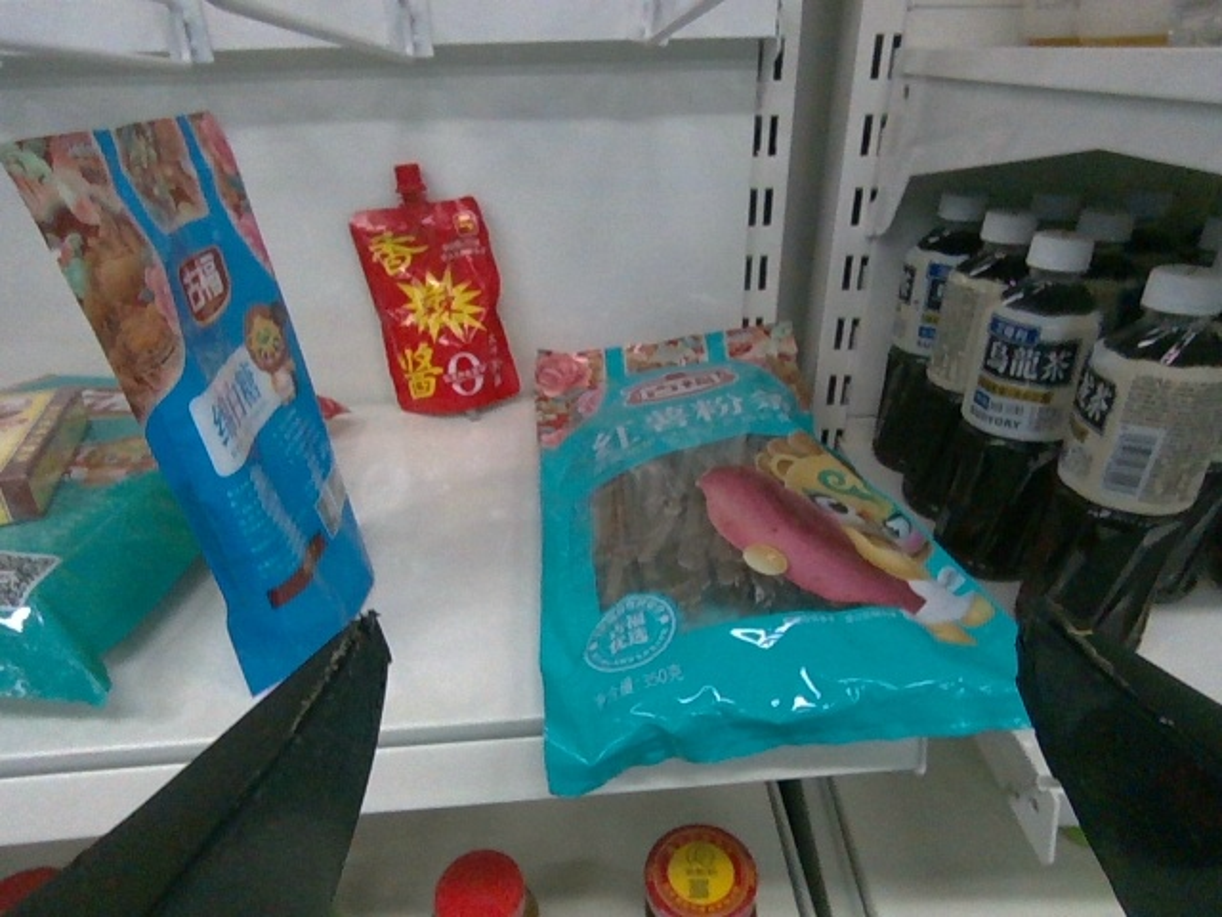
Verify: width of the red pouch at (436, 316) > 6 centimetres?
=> yes
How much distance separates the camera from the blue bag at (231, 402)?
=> around 30.3 centimetres
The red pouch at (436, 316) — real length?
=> around 17.7 centimetres
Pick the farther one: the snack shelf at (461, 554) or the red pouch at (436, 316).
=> the red pouch
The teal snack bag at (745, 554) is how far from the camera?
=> around 34.7 centimetres
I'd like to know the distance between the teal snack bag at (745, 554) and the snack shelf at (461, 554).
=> around 16.7 centimetres
